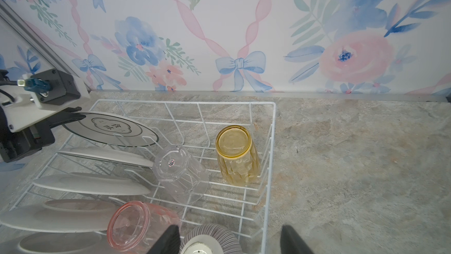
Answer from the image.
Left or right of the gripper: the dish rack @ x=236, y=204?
Right.
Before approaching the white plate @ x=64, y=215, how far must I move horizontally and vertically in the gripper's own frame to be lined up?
23.8 centimeters to the left, then 12.5 centimeters down.
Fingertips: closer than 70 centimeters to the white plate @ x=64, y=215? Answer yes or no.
Yes.
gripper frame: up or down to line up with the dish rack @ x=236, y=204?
Down.
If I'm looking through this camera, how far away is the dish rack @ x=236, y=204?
34.8 centimeters.
